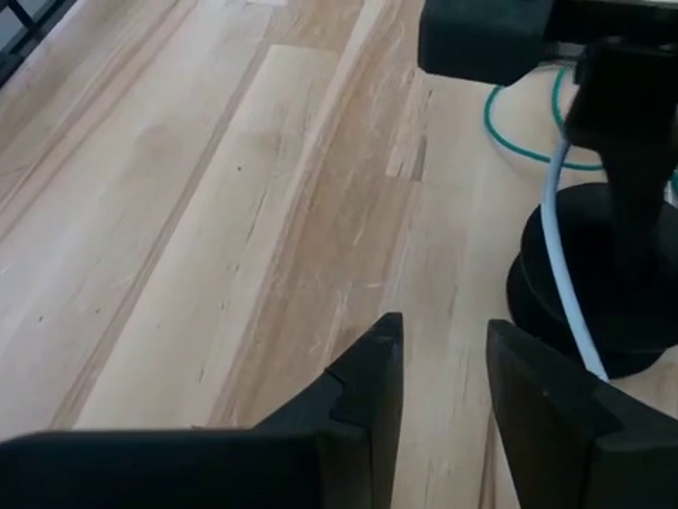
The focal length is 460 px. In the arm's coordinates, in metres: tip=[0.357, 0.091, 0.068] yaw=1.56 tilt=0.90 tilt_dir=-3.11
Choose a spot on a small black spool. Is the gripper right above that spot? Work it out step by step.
Small black spool: at (646, 317)
Where the gripper would land: (443, 405)
Gap right in the image ~ 0.067 m
Gap up in the image ~ 0.020 m
Image right, in the arm's axes = (cos(yaw), sin(yaw)) = (cos(1.56), sin(1.56)) = (0.011, 1.000)
Image up, in the arm's axes = (-sin(yaw), cos(yaw)) = (-1.000, 0.011)
Move = gap right * image right + gap up * image up = 0.067 * (0.011, 1.000) + 0.020 * (-1.000, 0.011) = (-0.019, 0.067) m
New position = tip + move = (0.357, 0.091) + (-0.019, 0.067) = (0.338, 0.158) m
Distance to move = sqrt((-0.019)**2 + 0.067**2) = 0.070 m
Lined up (within 0.02 m)? 0.070 >= 0.02, so no
